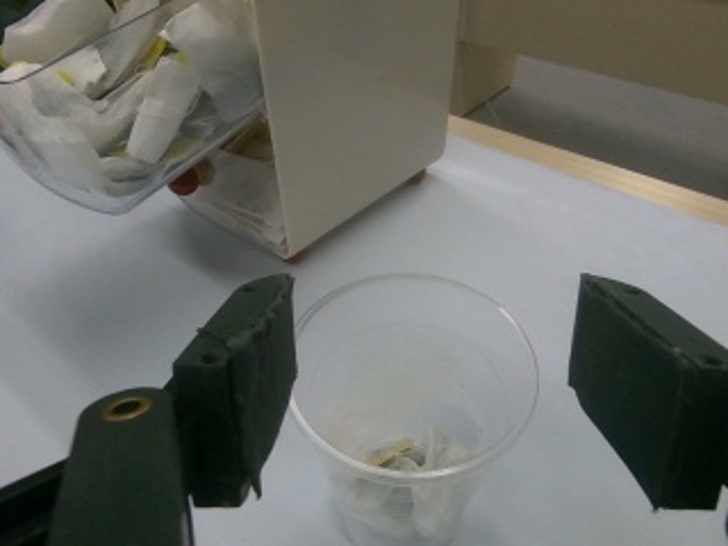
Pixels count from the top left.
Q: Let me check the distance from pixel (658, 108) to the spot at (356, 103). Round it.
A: Approximately 2.30 metres.
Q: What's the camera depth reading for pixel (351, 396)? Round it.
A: Approximately 0.18 metres.
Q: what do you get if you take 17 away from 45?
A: 28
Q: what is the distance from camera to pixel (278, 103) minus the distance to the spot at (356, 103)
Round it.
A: Approximately -0.04 metres.
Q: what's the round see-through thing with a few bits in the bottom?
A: a clear plastic cup
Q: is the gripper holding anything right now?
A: no, its jaws are open and empty
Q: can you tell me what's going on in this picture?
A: a gripper with dark jaws is open around a clear plastic cup on a pale tabletop, with a light-coloured dispenser full of small white packets behind it.
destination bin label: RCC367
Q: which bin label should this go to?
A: it should go to the bin labelled RCC367.
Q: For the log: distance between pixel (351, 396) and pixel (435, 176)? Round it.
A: Approximately 0.24 metres.
